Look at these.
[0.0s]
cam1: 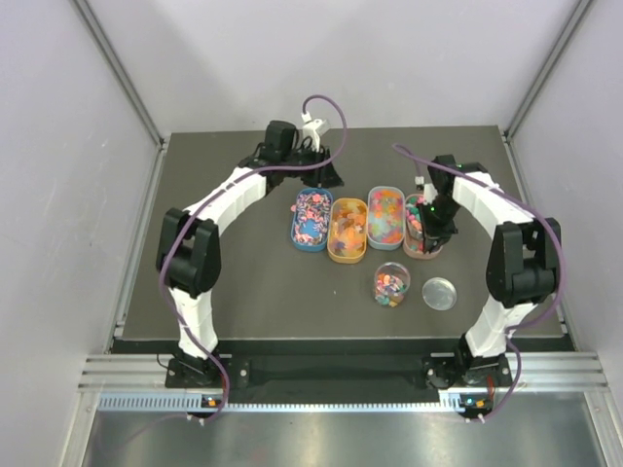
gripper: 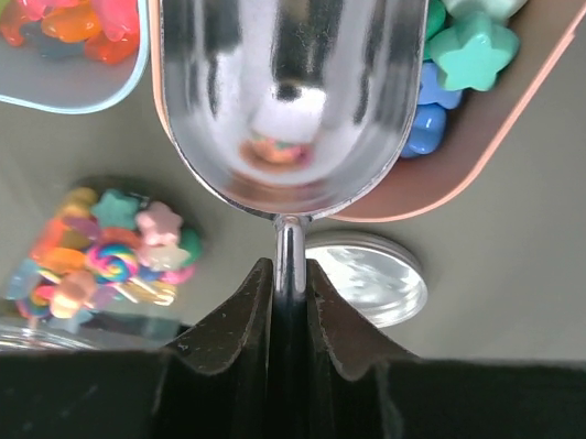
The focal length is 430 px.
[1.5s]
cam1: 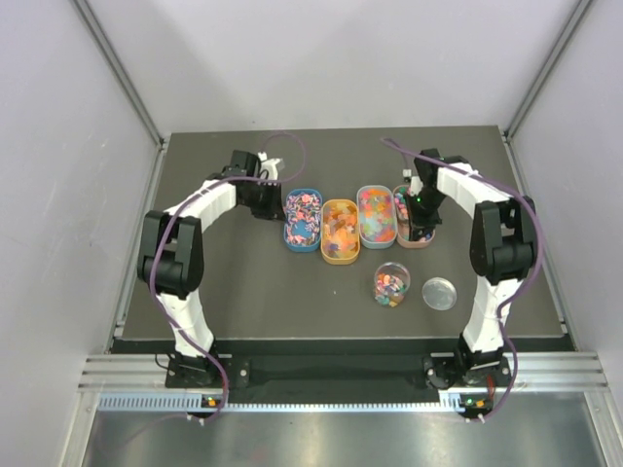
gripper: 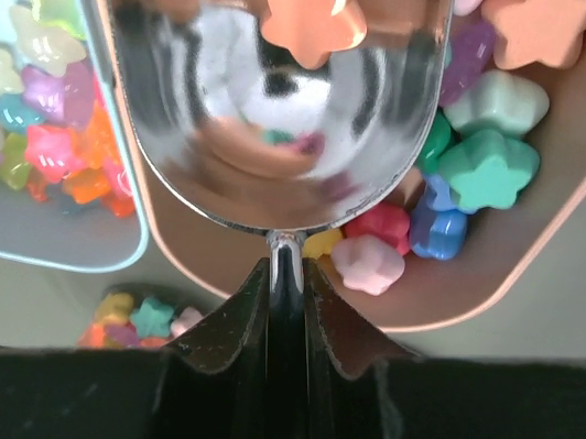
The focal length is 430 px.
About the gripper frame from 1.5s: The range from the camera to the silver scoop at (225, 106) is 10.8 cm.
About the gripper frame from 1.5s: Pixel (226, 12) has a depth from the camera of 9.8 cm.
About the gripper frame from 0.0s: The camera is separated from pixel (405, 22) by 9.9 cm.
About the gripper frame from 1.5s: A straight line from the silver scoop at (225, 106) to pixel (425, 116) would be 5.0 cm long.
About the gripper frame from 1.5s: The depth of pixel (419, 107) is 10.4 cm.
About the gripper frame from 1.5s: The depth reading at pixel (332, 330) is 8.6 cm.
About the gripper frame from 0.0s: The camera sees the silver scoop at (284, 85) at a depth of 10.7 cm.
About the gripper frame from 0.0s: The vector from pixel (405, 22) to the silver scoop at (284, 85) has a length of 3.2 cm.
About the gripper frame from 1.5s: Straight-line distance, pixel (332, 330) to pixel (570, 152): 7.0 cm.
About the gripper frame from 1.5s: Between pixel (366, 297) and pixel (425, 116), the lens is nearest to pixel (425, 116).
